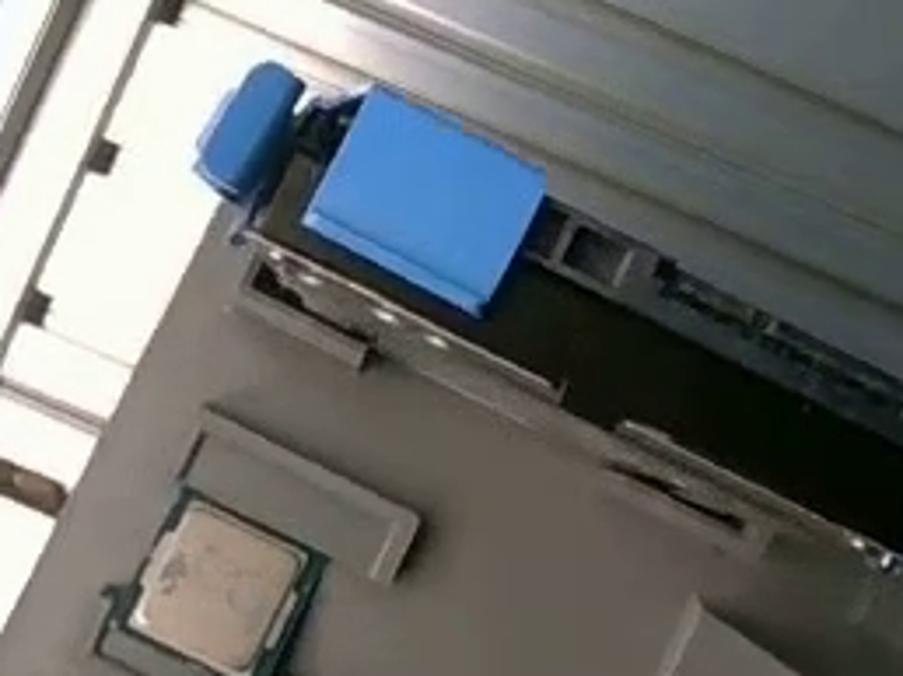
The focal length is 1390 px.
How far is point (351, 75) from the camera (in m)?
0.336
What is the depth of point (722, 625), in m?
0.302
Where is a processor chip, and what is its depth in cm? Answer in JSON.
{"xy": [218, 586], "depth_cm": 31.2}
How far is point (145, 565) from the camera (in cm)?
31.1
